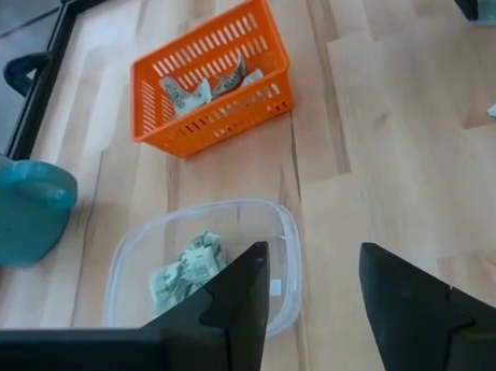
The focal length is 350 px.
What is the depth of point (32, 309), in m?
0.336
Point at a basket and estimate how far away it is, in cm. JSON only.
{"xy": [198, 57], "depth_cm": 36.1}
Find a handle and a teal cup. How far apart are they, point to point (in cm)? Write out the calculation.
Handle: pixel (42, 181), depth: about 31.6 cm
Teal cup: pixel (6, 199), depth: about 31.0 cm
Offset across the image: about 3.3 cm
Depth offset = 31.6 - 31.0 = 0.6 cm
Distance = sqrt(offset across the image^2 + depth offset^2) = sqrt(3.3^2 + 0.6^2) = 3.4 cm
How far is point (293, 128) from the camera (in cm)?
31.9
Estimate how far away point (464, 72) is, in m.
0.282
